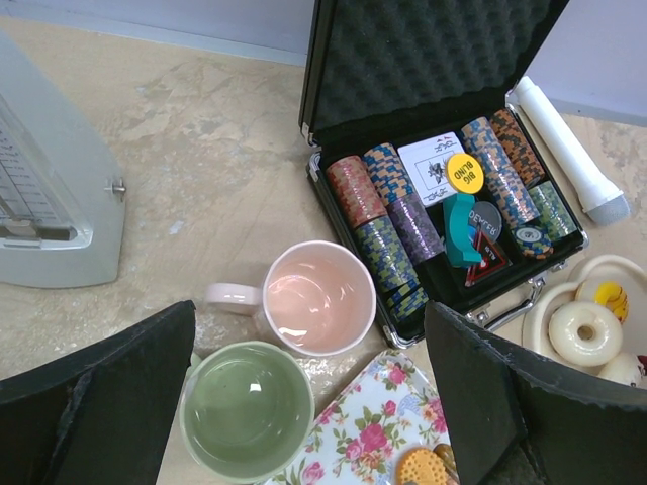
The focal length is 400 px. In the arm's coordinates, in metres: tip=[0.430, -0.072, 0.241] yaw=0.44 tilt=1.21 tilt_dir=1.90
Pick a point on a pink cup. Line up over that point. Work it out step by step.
Pink cup: pixel (315, 298)
Spot straight below the gripper: (259, 346)
Error right in the picture ≈ 0.062 m
Error up in the picture ≈ 0.054 m
Picture right, in the arm's axes = (cos(yaw), sin(yaw)) = (cos(0.44), sin(0.44)) = (0.905, 0.426)
Picture up, in the arm's axes = (-sin(yaw), cos(yaw)) = (-0.426, 0.905)
Move = error right · picture right + error up · picture up = 0.062 · (0.905, 0.426) + 0.054 · (-0.426, 0.905) = (0.033, 0.075) m
New position = tip + move = (0.430, -0.072) + (0.033, 0.075) = (0.463, 0.003) m
Distance to move = √(0.033² + 0.075²) = 0.082 m
Lined up already (within 0.02 m)? 0.082 ≥ 0.02, so no
